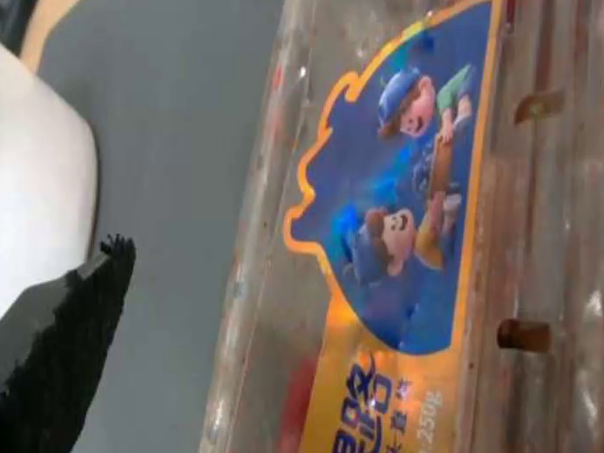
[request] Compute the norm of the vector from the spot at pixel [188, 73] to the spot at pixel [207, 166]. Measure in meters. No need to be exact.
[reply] 0.06 meters
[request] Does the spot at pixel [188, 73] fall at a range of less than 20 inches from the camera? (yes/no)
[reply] yes
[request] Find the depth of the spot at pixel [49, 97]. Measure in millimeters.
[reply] 289 millimeters
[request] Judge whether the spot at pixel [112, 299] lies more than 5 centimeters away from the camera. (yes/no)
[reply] yes
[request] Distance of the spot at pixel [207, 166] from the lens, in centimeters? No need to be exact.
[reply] 22 centimeters
